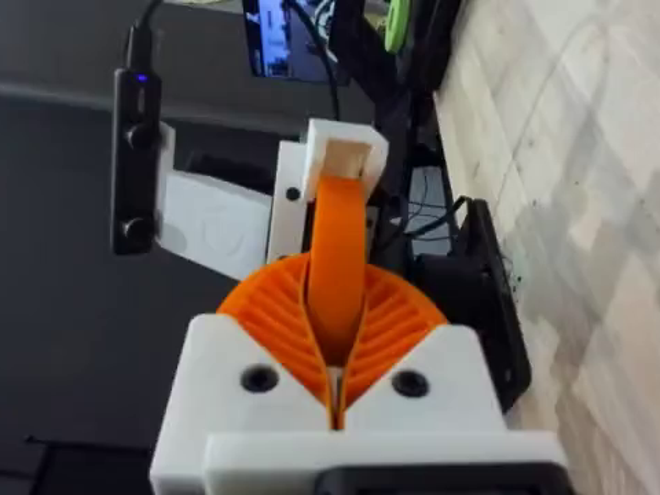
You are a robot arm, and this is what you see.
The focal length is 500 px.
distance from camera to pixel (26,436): 198.2 cm.
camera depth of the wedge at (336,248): 18.0 cm.
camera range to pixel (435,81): 72.7 cm.
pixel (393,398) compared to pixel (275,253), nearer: Pixel (393,398).
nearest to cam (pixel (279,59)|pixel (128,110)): Pixel (128,110).
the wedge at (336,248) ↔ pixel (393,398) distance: 6.2 cm.
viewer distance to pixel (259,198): 31.5 cm.
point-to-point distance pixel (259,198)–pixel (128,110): 10.5 cm.
